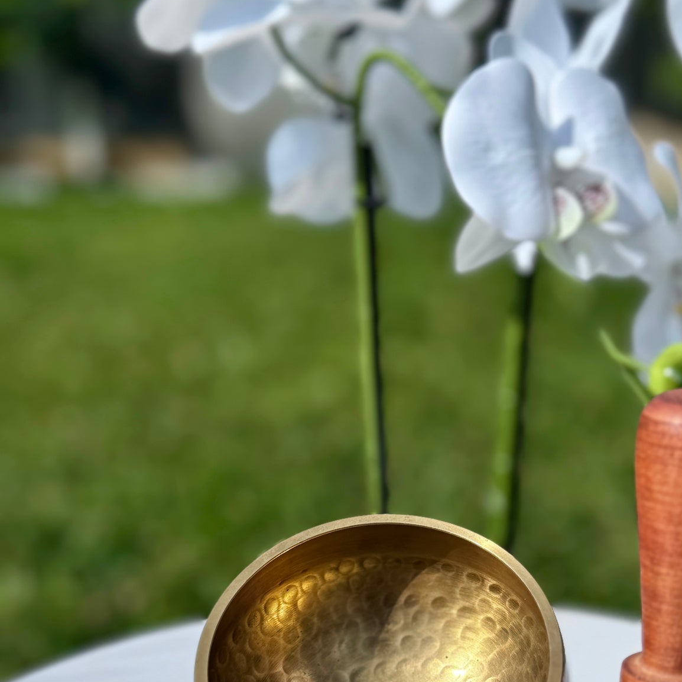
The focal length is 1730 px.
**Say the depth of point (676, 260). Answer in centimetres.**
49.8 centimetres.

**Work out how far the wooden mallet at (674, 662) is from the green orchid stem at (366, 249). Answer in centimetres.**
19.7 centimetres.

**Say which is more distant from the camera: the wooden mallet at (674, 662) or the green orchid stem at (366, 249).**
The green orchid stem.

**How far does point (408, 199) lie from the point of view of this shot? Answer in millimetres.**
567 millimetres.

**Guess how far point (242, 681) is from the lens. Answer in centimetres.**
45.7 centimetres.

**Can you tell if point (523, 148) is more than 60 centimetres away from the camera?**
Nope.

